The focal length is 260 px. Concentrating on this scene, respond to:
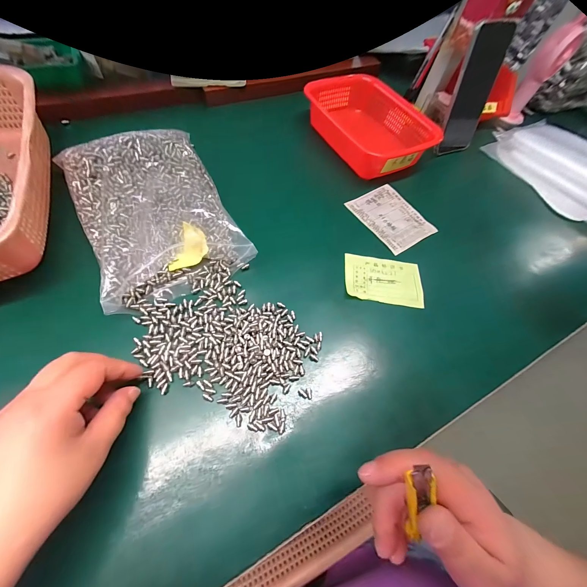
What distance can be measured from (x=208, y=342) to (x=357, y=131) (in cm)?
45.4

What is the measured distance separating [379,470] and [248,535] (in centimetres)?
11.8

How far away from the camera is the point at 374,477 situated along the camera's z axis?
16.3 centimetres

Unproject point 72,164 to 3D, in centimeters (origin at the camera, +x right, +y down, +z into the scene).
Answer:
(-26.2, -15.4, 31.3)

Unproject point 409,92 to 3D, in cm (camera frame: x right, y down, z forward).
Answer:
(22.7, -39.3, 51.5)

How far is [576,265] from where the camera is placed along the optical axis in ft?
1.55

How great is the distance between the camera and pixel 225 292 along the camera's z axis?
0.968ft

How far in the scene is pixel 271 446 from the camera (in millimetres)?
228

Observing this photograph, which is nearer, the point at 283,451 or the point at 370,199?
the point at 283,451

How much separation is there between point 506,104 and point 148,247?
70.3cm

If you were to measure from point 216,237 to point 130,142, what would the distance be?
15.8cm

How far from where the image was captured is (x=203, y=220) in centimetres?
33.5

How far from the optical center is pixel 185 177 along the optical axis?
339mm

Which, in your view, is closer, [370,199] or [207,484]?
[207,484]

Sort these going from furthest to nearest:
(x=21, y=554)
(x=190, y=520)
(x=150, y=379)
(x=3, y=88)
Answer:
(x=3, y=88) > (x=150, y=379) > (x=190, y=520) > (x=21, y=554)

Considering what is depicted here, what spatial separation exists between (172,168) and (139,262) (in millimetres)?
132

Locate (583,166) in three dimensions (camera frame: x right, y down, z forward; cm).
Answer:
(47.0, -20.6, 42.8)

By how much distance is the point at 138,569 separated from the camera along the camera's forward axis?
184 millimetres

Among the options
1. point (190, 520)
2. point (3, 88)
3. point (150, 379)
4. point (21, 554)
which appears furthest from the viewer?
point (3, 88)

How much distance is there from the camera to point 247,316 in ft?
0.93

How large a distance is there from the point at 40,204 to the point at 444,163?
2.265ft

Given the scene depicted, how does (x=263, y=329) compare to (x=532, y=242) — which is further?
(x=532, y=242)

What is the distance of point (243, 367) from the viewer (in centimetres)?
25.6
